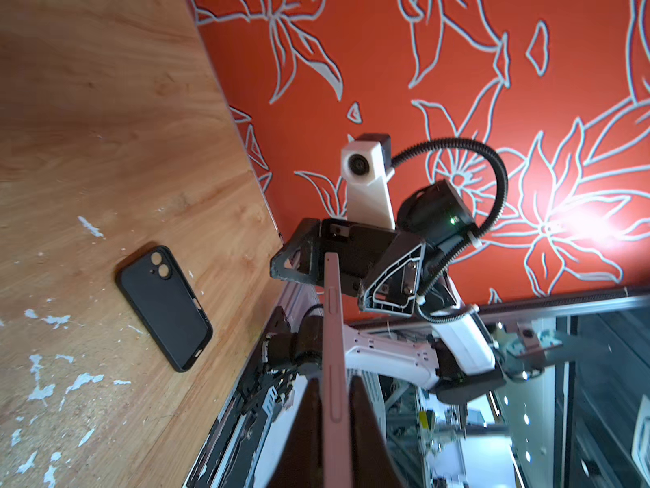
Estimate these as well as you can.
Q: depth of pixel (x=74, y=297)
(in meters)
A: About 0.272 m.
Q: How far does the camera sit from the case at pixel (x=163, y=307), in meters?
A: About 0.356 m.
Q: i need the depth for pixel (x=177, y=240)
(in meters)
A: About 0.401 m.
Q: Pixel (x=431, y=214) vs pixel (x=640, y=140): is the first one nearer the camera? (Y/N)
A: Y.
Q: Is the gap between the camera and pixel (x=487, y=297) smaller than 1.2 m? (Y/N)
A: Y.
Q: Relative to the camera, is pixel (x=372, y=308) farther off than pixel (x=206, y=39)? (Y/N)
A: N.
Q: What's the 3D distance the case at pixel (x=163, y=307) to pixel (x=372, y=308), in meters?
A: About 0.288 m.
